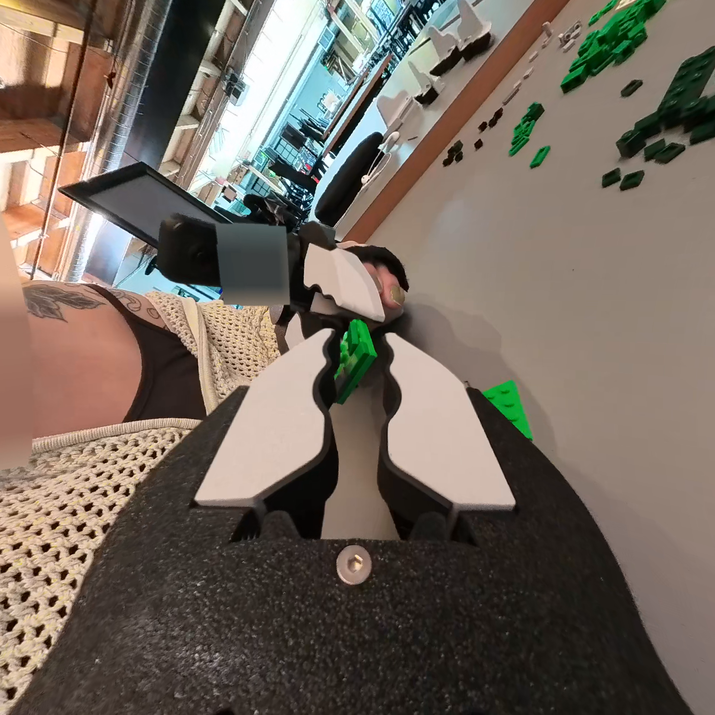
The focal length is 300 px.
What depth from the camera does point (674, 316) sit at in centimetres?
11.8

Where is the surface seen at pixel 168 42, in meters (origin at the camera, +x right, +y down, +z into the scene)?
(-2.167, -3.603, 3.433)

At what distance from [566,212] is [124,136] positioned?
17.852 feet

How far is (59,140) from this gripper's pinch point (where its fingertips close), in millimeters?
5577

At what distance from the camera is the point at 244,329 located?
38.7 cm

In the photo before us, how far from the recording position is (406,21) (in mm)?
4274

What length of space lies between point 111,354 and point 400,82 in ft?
3.621

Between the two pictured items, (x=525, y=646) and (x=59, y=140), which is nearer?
(x=525, y=646)

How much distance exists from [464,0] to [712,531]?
0.554 m

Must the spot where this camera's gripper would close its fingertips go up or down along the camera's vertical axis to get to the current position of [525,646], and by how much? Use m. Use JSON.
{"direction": "down", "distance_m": 0.049}

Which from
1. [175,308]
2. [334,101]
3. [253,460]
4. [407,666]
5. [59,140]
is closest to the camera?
[407,666]

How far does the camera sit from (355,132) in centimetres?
120.2

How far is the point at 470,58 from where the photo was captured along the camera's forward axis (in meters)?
0.413

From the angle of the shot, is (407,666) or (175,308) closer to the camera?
(407,666)

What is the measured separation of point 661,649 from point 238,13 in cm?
773.9

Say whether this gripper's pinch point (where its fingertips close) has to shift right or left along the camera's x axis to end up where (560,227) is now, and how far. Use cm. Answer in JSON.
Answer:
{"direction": "right", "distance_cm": 12.5}

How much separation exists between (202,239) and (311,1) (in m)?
7.057

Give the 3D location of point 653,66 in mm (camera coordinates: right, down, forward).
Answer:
(186, -183, 189)

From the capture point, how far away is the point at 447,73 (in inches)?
18.93

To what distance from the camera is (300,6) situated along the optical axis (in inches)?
185.28

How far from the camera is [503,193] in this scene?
250mm

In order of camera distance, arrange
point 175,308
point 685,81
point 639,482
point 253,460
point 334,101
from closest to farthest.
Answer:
point 253,460
point 639,482
point 685,81
point 175,308
point 334,101

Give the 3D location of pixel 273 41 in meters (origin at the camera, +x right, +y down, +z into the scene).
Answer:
(-1.381, -5.191, 4.934)

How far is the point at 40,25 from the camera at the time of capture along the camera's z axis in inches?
101.16

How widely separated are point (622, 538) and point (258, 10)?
7503mm

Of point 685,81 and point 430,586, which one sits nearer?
point 430,586

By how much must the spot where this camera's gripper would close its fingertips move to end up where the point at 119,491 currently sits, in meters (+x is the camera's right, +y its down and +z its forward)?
(-0.149, 0.093, 0.043)
